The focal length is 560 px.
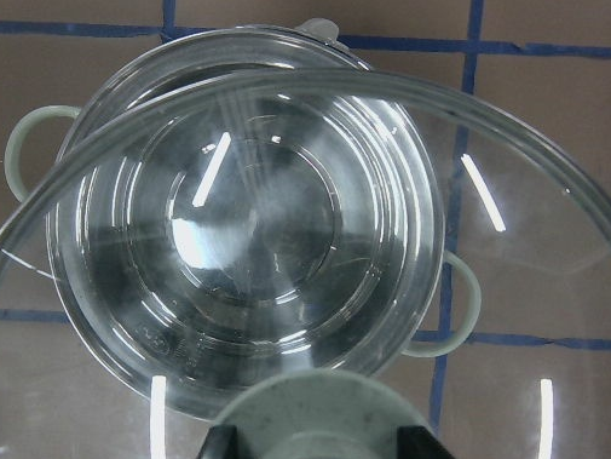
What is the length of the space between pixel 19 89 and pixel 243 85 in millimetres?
356

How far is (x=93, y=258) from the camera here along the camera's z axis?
0.328 m

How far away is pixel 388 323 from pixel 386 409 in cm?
20.7

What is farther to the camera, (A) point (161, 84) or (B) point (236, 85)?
(A) point (161, 84)

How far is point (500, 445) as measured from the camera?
1.638 feet

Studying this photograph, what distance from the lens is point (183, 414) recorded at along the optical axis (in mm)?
349

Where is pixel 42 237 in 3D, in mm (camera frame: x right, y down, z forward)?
(-150, 5, 315)

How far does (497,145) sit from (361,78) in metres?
0.051

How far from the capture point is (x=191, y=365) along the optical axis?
1.143ft

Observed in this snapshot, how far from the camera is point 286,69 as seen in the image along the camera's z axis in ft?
0.579

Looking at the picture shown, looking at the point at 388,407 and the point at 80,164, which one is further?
the point at 80,164

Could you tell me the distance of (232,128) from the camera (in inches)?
11.79

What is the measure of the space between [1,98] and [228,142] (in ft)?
0.829

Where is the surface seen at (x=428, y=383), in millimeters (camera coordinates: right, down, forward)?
(107, 134, 490)

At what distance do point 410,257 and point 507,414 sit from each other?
0.258 m

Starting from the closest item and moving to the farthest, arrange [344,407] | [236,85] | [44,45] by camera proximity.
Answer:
1. [344,407]
2. [236,85]
3. [44,45]

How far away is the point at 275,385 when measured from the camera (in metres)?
0.148

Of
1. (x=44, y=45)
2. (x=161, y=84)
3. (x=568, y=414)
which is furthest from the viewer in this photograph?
(x=568, y=414)

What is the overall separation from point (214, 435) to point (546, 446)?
449mm

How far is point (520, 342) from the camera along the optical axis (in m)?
0.489

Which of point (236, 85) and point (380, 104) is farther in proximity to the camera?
point (380, 104)

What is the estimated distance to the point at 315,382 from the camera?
0.148 meters

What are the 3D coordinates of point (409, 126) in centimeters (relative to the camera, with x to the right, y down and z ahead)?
(5.1, -5.1, 28.4)
